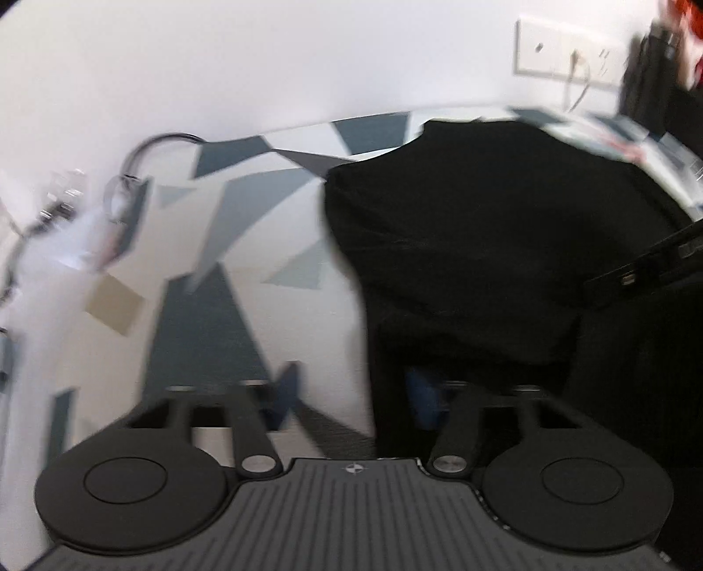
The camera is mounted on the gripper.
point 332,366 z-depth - 17.6 centimeters
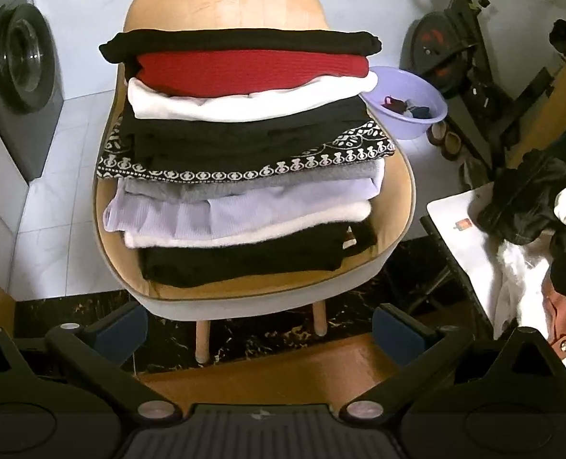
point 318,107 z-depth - 52.2 centimeters
